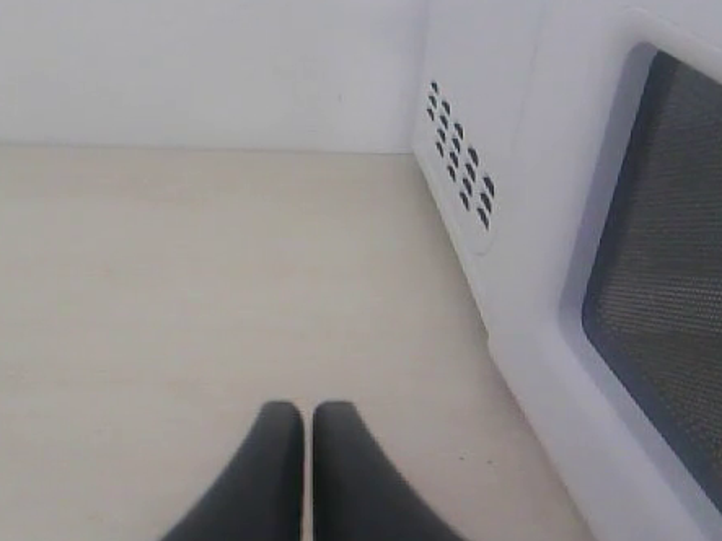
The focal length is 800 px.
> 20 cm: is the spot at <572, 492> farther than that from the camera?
Yes
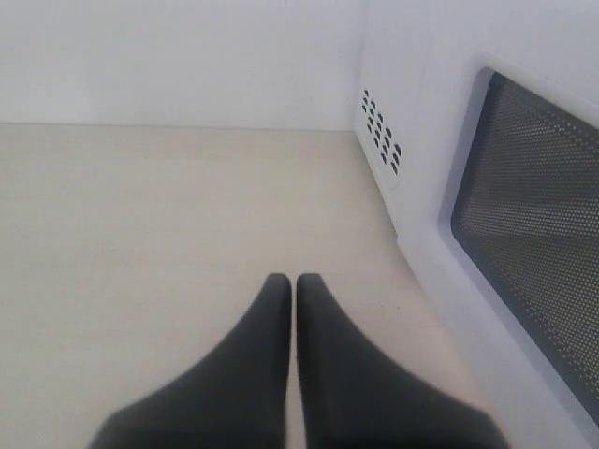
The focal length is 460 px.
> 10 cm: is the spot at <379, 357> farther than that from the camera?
No
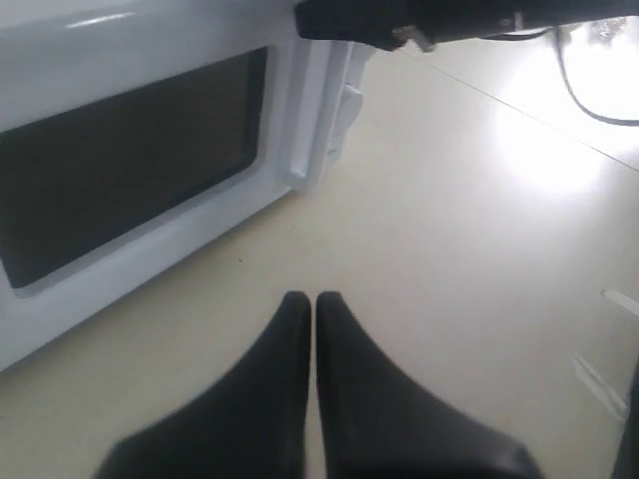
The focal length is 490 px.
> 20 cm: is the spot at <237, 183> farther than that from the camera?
Yes
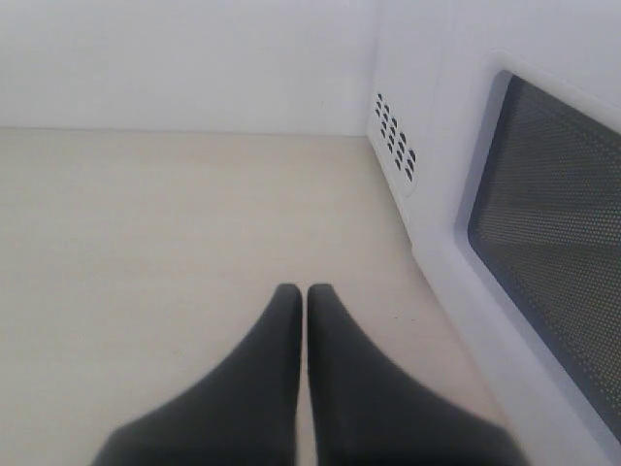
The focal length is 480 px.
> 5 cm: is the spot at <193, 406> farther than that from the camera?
Yes
